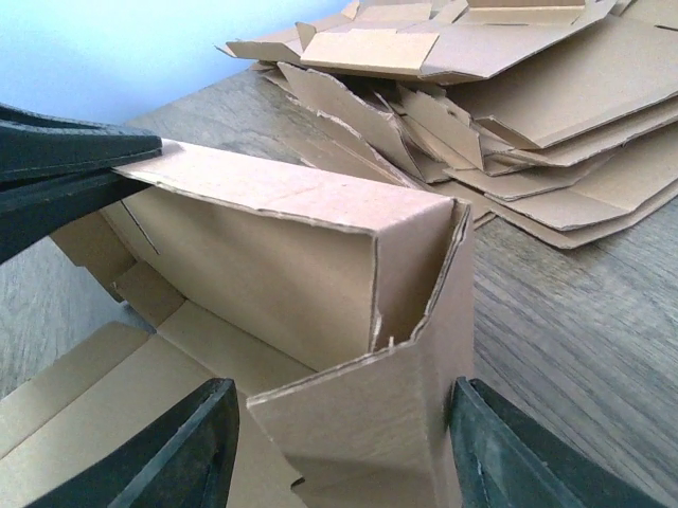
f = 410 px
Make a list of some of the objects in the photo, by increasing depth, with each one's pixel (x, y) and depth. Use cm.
flattened cardboard sheet: [559, 239], 21.6 cm
flattened cardboard sheet: [610, 135], 25.4 cm
flattened cardboard sheet: [648, 165], 25.5 cm
flattened cardboard sheet: [535, 181], 25.9 cm
flattened cardboard sheet: [380, 127], 26.0 cm
flattened cardboard sheet: [377, 50], 29.8 cm
flattened cardboard sheet: [430, 113], 29.9 cm
flattened cardboard sheet: [420, 134], 32.2 cm
flattened cardboard sheet: [617, 69], 32.4 cm
flattened cardboard sheet: [345, 151], 33.6 cm
flattened cardboard sheet: [461, 52], 36.5 cm
flattened cardboard sheet: [285, 44], 38.2 cm

